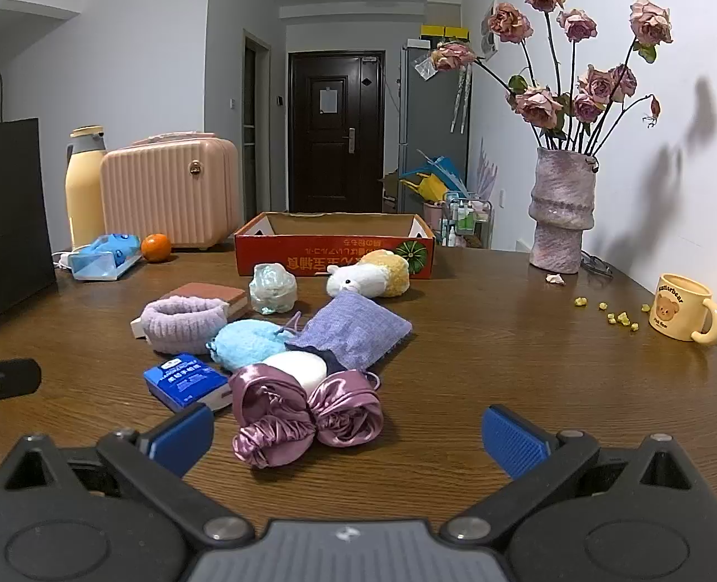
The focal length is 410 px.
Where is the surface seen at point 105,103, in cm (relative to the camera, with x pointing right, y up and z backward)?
(-210.3, 160.6, -272.8)

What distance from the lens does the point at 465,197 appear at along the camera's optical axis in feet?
8.275

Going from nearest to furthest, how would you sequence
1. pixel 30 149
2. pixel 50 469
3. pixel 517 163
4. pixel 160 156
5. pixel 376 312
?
1. pixel 50 469
2. pixel 376 312
3. pixel 30 149
4. pixel 160 156
5. pixel 517 163

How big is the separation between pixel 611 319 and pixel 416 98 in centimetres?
294.7

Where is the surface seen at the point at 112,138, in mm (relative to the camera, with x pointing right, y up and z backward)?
(-2035, 1296, -2836)

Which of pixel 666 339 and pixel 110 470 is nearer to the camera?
pixel 110 470

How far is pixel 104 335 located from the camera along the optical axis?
18.18 inches

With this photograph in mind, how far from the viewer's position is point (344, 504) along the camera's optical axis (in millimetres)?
249

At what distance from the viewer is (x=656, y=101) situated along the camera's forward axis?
525 millimetres

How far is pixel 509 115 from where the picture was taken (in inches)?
74.18

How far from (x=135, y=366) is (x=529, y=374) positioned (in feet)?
1.395

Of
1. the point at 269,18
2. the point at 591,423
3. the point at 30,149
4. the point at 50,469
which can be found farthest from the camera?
the point at 269,18

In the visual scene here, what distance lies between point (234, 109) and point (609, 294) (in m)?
3.488

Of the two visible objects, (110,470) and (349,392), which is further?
(349,392)

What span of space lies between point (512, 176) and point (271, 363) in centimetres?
180.5

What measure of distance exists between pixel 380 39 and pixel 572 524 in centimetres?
531.7

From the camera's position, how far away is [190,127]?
9.142 feet

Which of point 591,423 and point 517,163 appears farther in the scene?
point 517,163

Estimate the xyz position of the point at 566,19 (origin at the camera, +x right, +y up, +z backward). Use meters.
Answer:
(0.327, 0.430, -0.482)

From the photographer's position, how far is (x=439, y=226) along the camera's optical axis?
277.4 centimetres

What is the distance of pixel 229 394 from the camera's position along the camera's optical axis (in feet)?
1.124

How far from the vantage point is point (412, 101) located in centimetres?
303.1

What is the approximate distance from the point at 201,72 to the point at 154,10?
0.790m
